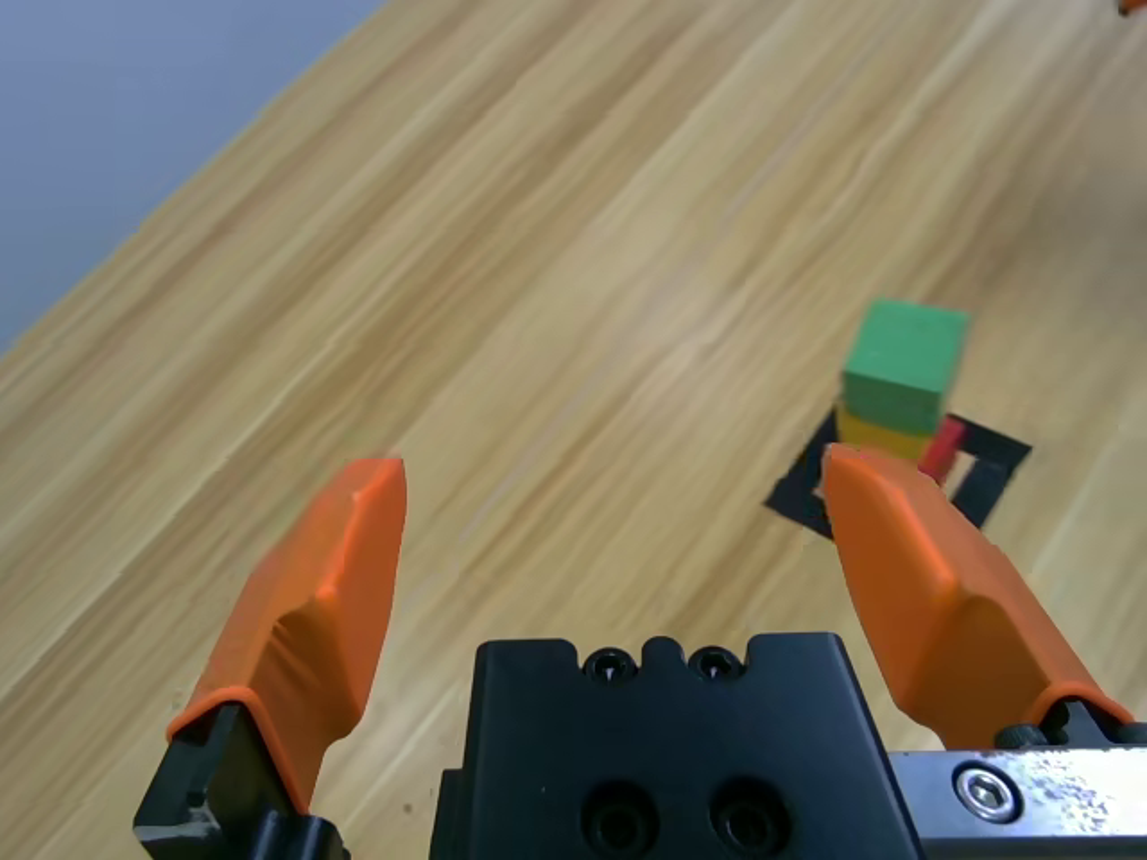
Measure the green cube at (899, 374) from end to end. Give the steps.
Actual span ≈ 5.4 cm
Edges: (886, 426), (917, 304)
Apparent span = sqrt((917 - 886)^2 + (426 - 304)^2) = 126 px
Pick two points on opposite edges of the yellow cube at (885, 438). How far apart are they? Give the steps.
Actual span ≈ 4.1 cm
Edges: (835, 419), (921, 453)
Apparent span = sqrt((921 - 835)^2 + (453 - 419)^2) = 92 px
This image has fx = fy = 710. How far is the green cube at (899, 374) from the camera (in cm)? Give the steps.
Distance from the camera = focal length * actual span / apparent span = 710 * 5.4 / 126 = 30.4 cm
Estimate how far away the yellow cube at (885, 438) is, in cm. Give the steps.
Distance from the camera = focal length * actual span / apparent span = 710 * 4.1 / 92 = 31.6 cm
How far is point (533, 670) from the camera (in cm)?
7.9
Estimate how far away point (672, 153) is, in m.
0.595
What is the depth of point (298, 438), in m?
0.579
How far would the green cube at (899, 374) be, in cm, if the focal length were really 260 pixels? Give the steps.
Distance from the camera = focal length * actual span / apparent span = 260 * 5.4 / 126 = 11.1 cm
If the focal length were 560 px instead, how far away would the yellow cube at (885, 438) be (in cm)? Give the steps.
Distance from the camera = focal length * actual span / apparent span = 560 * 4.1 / 92 = 25.0 cm
